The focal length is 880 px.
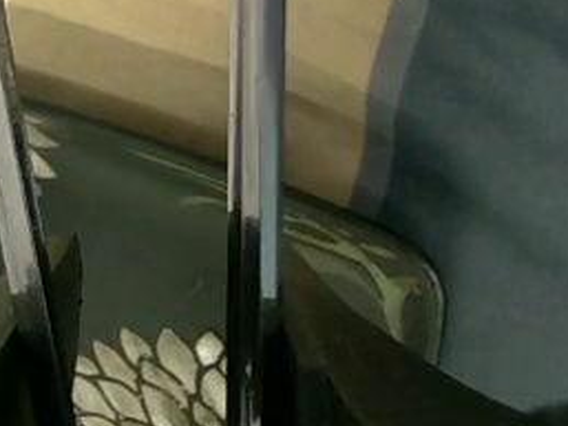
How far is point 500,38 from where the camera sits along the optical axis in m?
0.177

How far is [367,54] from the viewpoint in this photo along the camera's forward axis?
19.1 centimetres

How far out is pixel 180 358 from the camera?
0.861ft

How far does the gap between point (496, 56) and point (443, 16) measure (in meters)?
0.013

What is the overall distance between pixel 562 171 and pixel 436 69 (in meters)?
0.034

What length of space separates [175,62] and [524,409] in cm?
12.1

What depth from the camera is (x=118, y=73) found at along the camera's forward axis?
22.4 centimetres

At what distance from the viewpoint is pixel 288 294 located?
11.0 cm

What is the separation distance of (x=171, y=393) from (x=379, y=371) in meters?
0.194

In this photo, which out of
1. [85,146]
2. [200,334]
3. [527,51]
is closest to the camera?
[527,51]

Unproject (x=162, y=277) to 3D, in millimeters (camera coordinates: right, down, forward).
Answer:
(-35, 18, 247)

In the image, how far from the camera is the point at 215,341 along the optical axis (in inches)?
9.97

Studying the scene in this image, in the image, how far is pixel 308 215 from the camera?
0.203 m

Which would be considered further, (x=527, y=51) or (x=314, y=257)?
(x=314, y=257)

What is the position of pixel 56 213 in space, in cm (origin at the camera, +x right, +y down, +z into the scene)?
(-6.6, 0.0, 25.0)

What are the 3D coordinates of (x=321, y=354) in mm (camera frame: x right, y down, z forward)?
(4, 14, 92)

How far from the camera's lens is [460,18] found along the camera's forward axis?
0.582 feet

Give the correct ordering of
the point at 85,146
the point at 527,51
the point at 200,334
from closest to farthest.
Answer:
the point at 527,51 < the point at 85,146 < the point at 200,334

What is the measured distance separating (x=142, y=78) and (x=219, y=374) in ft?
0.299

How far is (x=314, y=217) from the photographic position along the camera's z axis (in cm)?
20.3

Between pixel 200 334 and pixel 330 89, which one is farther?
pixel 200 334
